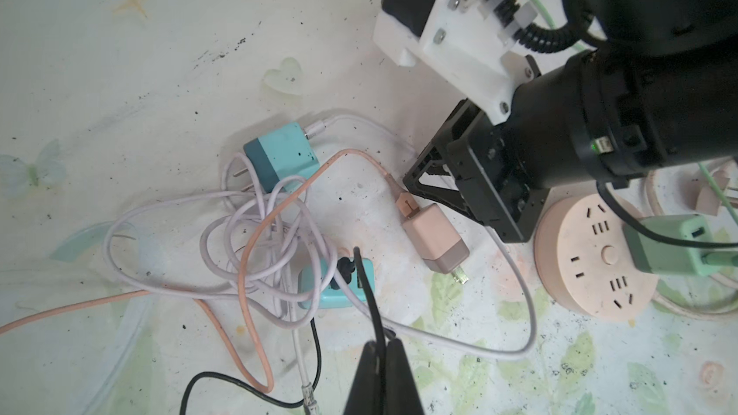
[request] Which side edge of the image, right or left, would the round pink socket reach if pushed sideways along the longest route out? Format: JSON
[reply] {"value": "left"}
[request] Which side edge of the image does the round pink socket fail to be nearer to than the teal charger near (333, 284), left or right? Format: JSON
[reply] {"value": "left"}
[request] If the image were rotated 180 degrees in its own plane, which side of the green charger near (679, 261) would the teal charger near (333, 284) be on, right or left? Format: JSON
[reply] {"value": "right"}
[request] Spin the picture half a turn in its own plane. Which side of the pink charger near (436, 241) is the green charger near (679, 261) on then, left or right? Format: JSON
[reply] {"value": "left"}
